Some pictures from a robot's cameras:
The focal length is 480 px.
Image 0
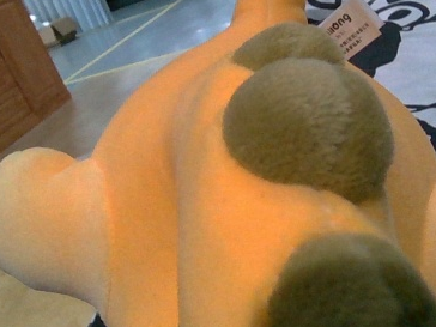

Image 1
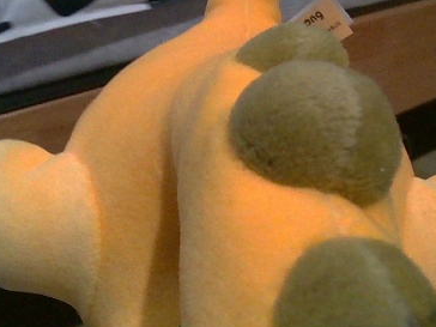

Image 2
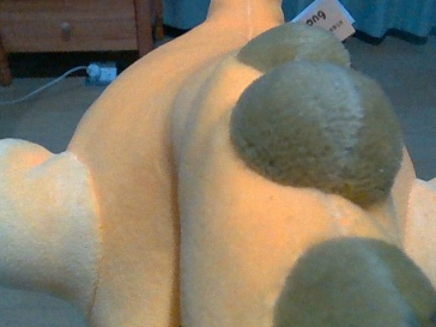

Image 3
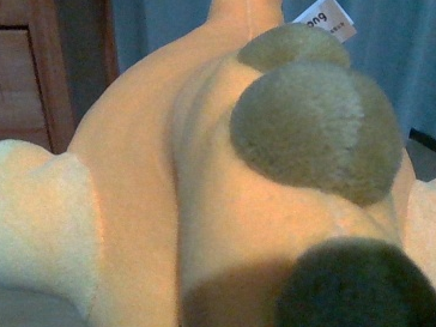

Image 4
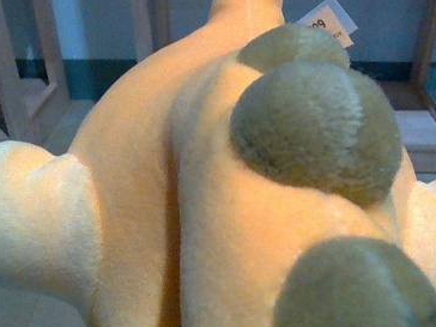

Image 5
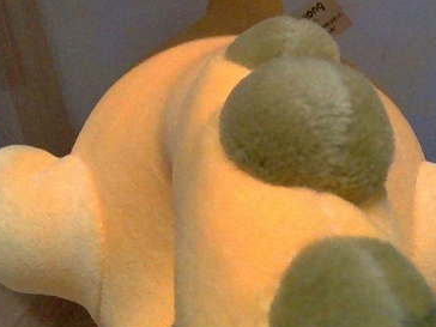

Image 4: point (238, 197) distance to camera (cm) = 6.5
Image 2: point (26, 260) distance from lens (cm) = 13.0
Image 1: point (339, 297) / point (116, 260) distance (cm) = 8.2
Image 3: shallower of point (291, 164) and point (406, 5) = point (291, 164)
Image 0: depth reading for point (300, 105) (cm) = 6.3
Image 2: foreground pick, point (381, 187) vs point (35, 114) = point (381, 187)
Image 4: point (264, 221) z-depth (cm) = 6.2
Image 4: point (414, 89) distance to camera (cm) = 120.6
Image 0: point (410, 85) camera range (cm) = 51.5
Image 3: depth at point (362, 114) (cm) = 6.3
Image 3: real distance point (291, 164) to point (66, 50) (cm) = 62.7
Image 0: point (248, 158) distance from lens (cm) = 6.6
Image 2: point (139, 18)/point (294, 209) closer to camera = point (294, 209)
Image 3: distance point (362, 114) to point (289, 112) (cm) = 1.0
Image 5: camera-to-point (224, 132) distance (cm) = 6.9
